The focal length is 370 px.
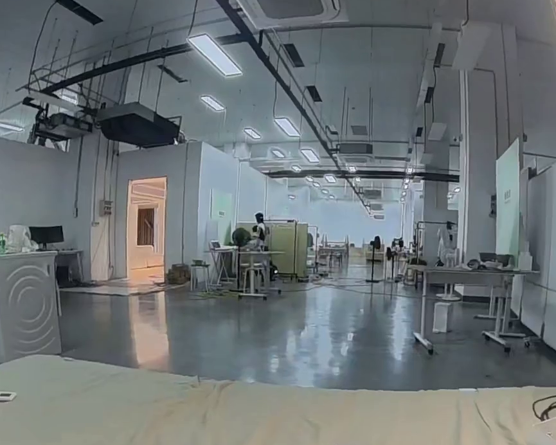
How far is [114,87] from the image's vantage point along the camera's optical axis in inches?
284.62

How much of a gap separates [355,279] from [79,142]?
21.906 feet

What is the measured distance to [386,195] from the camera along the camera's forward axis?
722.2 cm

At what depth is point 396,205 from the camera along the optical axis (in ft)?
23.48

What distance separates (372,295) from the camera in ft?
18.95

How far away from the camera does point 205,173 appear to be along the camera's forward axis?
23.904ft

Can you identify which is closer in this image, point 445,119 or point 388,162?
point 445,119

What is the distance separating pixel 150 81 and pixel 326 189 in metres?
4.40

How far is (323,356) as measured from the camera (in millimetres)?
2853

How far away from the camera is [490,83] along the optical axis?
215.67 inches

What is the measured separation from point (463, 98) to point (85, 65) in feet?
22.97

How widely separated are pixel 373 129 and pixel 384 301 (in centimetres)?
439.8

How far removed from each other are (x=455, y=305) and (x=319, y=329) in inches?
99.84

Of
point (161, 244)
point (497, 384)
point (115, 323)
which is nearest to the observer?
point (497, 384)

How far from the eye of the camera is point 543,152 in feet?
17.94

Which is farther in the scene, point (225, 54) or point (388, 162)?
point (388, 162)

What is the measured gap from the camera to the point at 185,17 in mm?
5007

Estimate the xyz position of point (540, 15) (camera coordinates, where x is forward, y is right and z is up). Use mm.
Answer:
(4551, 4060, 3804)

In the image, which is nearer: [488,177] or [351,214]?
[488,177]

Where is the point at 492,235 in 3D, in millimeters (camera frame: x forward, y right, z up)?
(5215, 3420, -98)

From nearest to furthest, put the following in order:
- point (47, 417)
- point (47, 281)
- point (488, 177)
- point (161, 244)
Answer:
1. point (47, 417)
2. point (47, 281)
3. point (488, 177)
4. point (161, 244)

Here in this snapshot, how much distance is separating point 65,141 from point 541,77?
9.73 metres

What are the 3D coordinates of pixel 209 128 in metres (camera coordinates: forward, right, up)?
(8.269, -1.580, 2.148)
